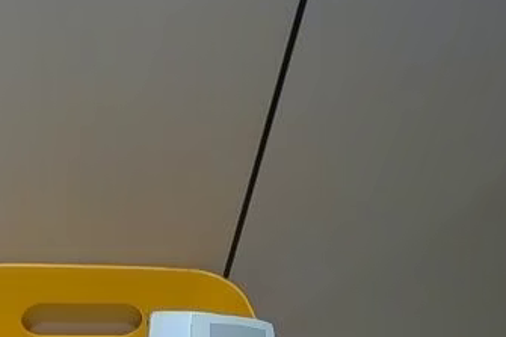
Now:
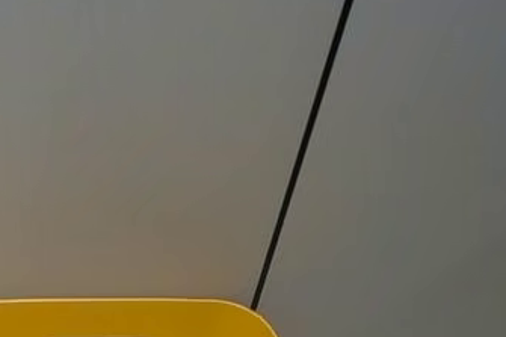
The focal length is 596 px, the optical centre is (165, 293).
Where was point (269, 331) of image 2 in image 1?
[245, 302]
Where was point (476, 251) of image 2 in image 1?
[437, 228]
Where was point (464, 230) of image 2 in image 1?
[425, 207]
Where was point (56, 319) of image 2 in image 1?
[45, 284]
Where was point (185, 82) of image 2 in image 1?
[166, 59]
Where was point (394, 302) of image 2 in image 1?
[362, 277]
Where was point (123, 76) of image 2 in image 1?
[110, 52]
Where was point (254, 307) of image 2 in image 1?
[231, 278]
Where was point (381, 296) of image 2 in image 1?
[349, 271]
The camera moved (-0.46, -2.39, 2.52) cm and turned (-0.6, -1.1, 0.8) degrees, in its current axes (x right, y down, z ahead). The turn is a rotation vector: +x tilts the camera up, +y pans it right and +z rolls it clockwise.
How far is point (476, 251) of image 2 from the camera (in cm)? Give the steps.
In image 1: (437, 228)
Lens distortion: small
Without the rotation = (437, 228) rotated by (0.6, 1.1, -0.8) degrees = (450, 217)
Shift in y = 217 - 251 = -34 px
Pixels from centre = 217 - 293 = -76 px
Depth = (focal length × move down - pixels from centre × move ahead) / shift = (596 × (-2.39) - (-76) × 2.52) / (-34) = (-1424.44 - (-191.52)) / (-34) = -1232.92 / (-34) = 36.3 cm
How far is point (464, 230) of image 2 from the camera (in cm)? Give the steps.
In image 1: (425, 207)
Lens distortion: small
Without the rotation = (425, 207) rotated by (0.6, 1.1, -0.8) degrees = (438, 196)
Shift in y = 196 - 230 = -34 px
Pixels from centre = 196 - 293 = -97 px
Depth = (focal length × move down - pixels from centre × move ahead) / shift = (596 × (-2.39) - (-97) × 2.52) / (-34) = (-1424.44 - (-244.44)) / (-34) = -1180 / (-34) = 34.7 cm
